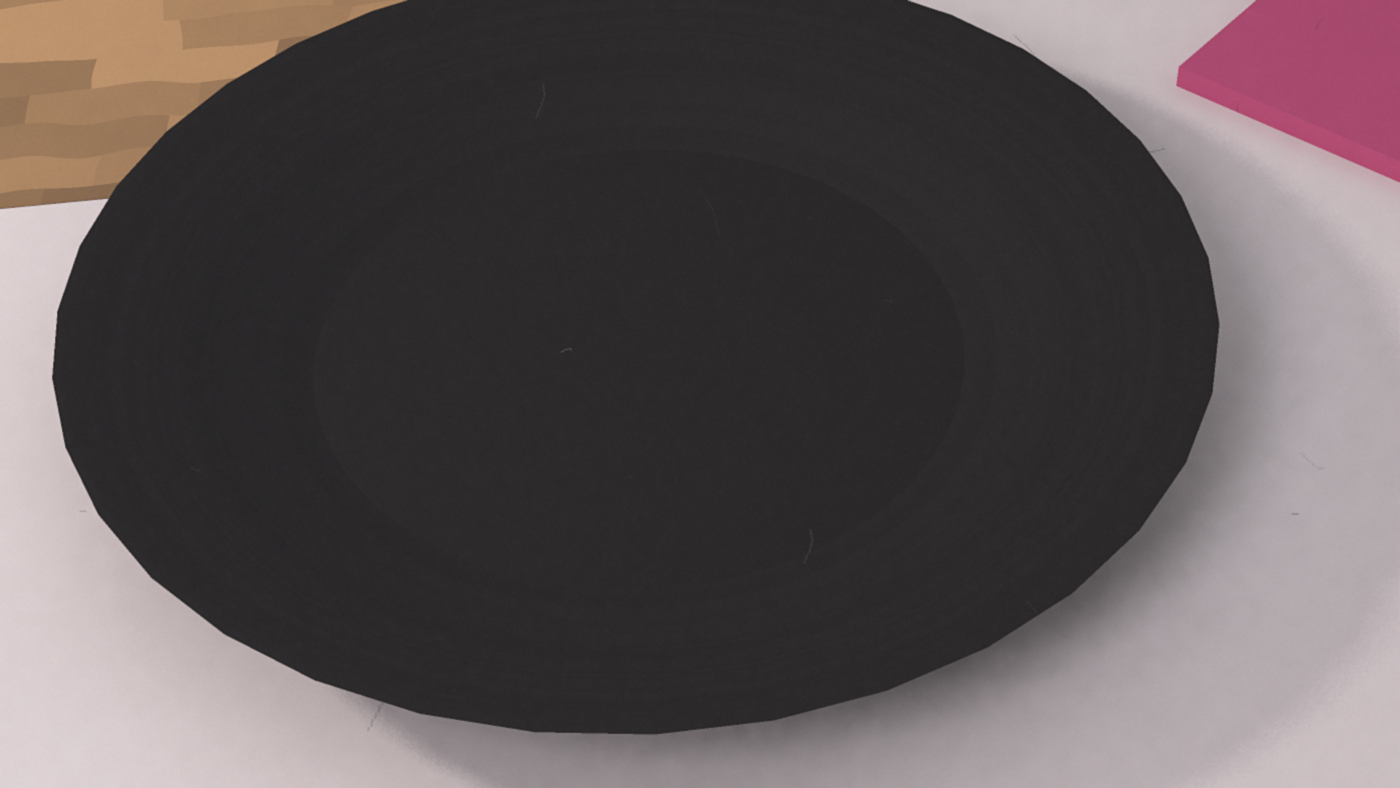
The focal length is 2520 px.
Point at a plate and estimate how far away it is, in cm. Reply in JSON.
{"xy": [635, 355], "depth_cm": 60.2}
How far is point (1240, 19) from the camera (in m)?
0.694
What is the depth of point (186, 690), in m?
0.534
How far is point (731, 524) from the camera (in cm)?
56.0
